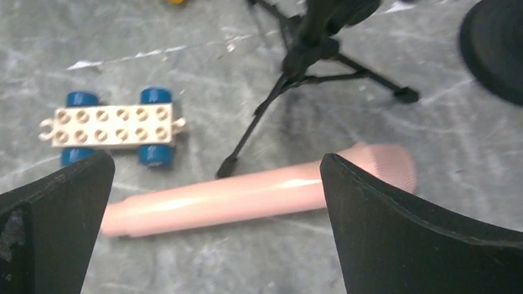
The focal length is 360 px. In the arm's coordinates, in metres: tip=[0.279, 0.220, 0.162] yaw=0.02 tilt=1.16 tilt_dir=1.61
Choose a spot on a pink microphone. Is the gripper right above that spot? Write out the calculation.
Pink microphone: at (244, 197)
Spot straight below the gripper: (228, 191)
Offset right in the picture ≈ 0.012 m
Offset up in the picture ≈ -0.004 m
Picture right, in the arm's axes = (cos(yaw), sin(yaw)) = (cos(0.02), sin(0.02)) = (1.000, 0.020)
Picture up, in the arm's axes = (-sin(yaw), cos(yaw)) = (-0.020, 1.000)
Move = offset right × picture right + offset up × picture up = 0.012 × (1.000, 0.020) + (-0.004) × (-0.020, 1.000) = (0.012, -0.004) m
Target = tip + move = (0.279, 0.220) + (0.012, -0.004) = (0.291, 0.216) m
Distance to move = √(0.012² + (-0.004)²) = 0.013 m
Lined up (within 0.02 m)? 0.013 < 0.02, so yes
